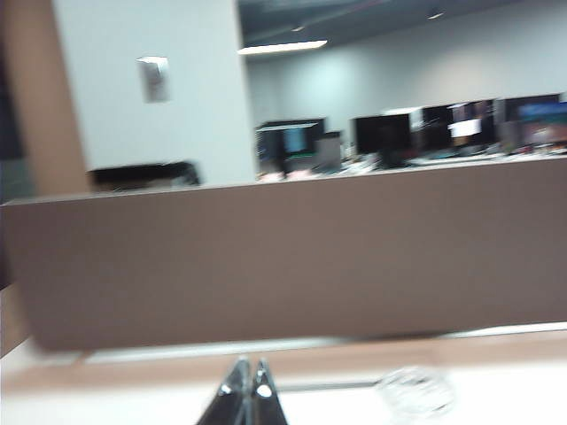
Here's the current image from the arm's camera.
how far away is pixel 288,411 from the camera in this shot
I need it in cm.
62.2 cm
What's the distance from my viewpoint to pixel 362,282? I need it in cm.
77.0 cm
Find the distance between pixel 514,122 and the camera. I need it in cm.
313.4 cm
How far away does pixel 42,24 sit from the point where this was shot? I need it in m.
2.069 m
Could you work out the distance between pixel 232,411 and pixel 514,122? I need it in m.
3.594 m
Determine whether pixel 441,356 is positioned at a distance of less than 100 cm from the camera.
yes
